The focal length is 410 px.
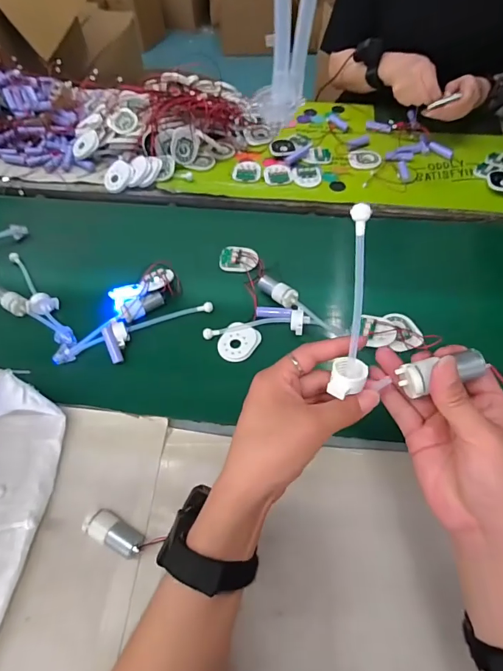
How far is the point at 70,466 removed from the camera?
1.497 ft

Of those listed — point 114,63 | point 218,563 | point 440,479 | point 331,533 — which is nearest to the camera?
point 218,563

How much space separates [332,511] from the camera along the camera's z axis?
42.3cm

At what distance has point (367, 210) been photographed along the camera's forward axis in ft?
0.938

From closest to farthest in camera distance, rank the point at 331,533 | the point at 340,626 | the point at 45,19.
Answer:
1. the point at 340,626
2. the point at 331,533
3. the point at 45,19

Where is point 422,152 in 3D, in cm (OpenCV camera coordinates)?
(32.8, -35.1, 78.4)

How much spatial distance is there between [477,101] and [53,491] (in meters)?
0.943

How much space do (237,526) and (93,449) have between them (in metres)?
0.247

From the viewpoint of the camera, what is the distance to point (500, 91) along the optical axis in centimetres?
81.1

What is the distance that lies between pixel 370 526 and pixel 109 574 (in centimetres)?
26.4

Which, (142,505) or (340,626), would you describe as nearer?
(340,626)

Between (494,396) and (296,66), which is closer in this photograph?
(296,66)

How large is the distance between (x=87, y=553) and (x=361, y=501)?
0.286 m

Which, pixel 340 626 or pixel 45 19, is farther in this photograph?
pixel 45 19

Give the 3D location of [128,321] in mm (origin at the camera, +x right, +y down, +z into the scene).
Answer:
(-168, -19, 559)

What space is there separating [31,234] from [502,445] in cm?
73.1

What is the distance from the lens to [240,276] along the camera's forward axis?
620 millimetres

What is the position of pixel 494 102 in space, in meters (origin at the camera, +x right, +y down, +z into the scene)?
(0.493, -0.472, 0.826)

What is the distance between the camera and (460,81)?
754mm

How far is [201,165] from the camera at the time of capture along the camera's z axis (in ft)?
2.515

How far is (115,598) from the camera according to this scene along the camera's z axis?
39.2 cm

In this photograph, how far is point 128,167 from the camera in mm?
738

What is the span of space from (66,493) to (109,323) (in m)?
0.214
